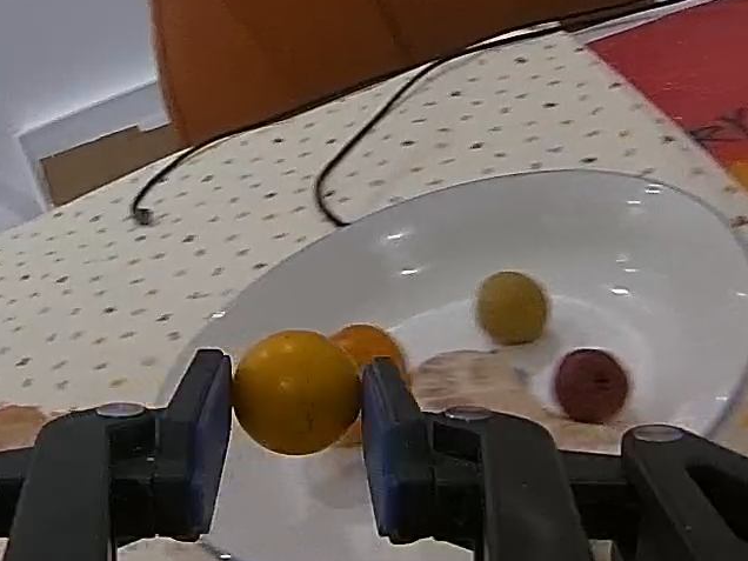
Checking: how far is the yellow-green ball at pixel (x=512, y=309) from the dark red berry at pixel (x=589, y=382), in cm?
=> ~5.6 cm
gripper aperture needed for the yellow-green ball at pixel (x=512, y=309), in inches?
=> Something like 1.1 in.
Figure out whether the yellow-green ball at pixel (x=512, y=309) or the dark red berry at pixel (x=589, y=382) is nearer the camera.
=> The nearer one is the dark red berry.
